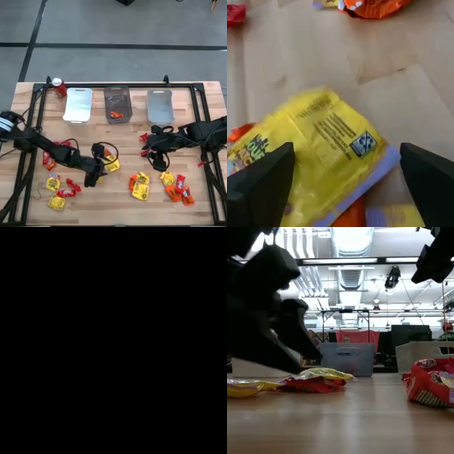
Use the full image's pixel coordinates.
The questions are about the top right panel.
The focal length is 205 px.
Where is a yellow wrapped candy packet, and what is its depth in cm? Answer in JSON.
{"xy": [318, 145], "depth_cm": 10.6}
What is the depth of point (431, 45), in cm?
13.9
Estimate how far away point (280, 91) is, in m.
0.16
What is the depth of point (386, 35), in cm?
15.4
